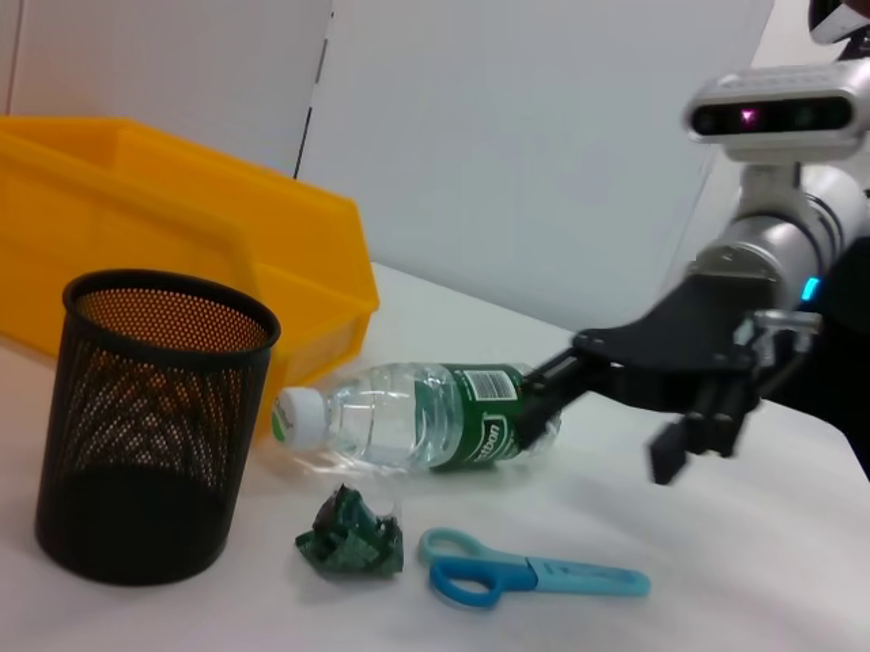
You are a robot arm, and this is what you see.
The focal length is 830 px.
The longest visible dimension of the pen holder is 13 cm.
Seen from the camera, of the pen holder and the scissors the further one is the scissors.
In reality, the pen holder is 8 cm wide.
